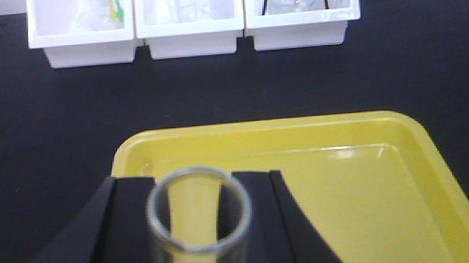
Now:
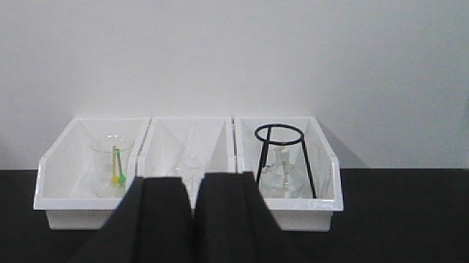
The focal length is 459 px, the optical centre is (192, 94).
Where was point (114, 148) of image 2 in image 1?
out of view
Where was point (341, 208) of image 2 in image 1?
[357, 16]
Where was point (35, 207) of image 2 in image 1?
[31, 46]
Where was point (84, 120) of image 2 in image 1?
out of view
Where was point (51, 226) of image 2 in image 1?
[53, 65]
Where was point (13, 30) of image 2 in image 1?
out of view
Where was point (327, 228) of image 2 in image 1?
[341, 40]
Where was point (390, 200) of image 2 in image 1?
[410, 7]
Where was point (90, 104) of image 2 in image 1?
out of view
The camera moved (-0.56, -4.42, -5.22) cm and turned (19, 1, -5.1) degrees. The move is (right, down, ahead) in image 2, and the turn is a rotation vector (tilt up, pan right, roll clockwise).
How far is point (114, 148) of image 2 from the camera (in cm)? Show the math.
Match in image 1: out of view, so can't triangulate
Depth ≈ 77.5 cm
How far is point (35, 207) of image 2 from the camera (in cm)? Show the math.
Match in image 1: (31, 46)
Lens distortion: small
Without the rotation = (31, 46) rotated by (-19, -1, 5.1) degrees = (17, 185)
Shift in y = 185 − 207 = -22 px
Pixels from centre = 185 − 94 = 91 px
Depth = (focal length × move down − pixels from centre × move ahead) ÷ shift = (459 × (-4.42) − 91 × (-5.22)) ÷ (-22) = (-2028.78 − (-475.02)) ÷ (-22) = -1553.76 ÷ (-22) = 70.6 cm
